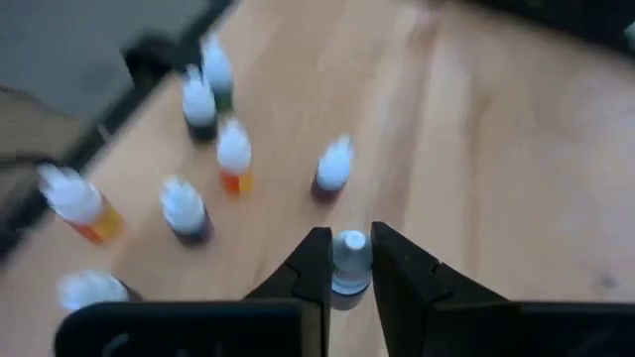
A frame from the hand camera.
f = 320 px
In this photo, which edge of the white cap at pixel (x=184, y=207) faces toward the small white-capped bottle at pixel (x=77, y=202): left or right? left
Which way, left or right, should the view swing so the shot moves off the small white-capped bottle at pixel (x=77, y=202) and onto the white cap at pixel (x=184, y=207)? right
